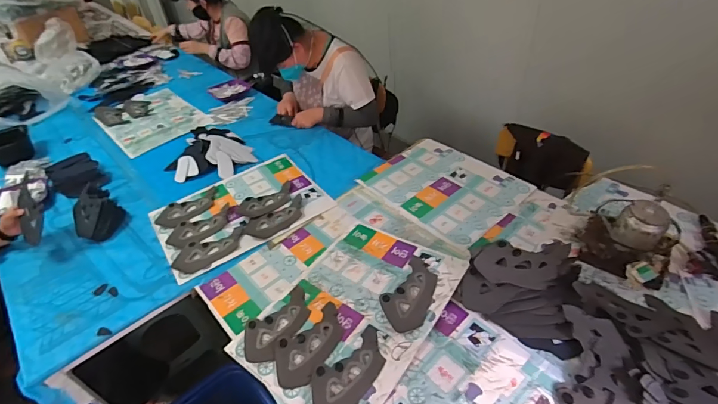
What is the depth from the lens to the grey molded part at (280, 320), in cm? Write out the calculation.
Edges: (303, 290), (245, 359)
Real span parallel to the image plane ~ 23.0 cm
Span in the image = sqrt((303 - 245)**2 + (359 - 290)**2) = 90 px
Focal length ~ 400 px
Distance from the camera = focal length * real span / span in the image = 400 * 23.0 / 90 = 102.2 cm
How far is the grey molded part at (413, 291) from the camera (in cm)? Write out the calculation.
Edges: (436, 274), (392, 327)
Real span parallel to the image plane ~ 17.8 cm
Span in the image = sqrt((436 - 392)**2 + (327 - 274)**2) = 69 px
Distance from the camera = focal length * real span / span in the image = 400 * 17.8 / 69 = 103.2 cm
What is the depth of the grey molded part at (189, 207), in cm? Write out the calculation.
Edges: (154, 223), (217, 190)
Real span parallel to the image plane ~ 24.6 cm
Span in the image = sqrt((217 - 154)**2 + (223 - 190)**2) = 71 px
Distance from the camera = focal length * real span / span in the image = 400 * 24.6 / 71 = 138.6 cm
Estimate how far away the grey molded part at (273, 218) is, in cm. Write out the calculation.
Edges: (243, 233), (302, 203)
Real span parallel to the image plane ~ 21.5 cm
Span in the image = sqrt((302 - 243)**2 + (233 - 203)**2) = 66 px
Distance from the camera = focal length * real span / span in the image = 400 * 21.5 / 66 = 130.3 cm
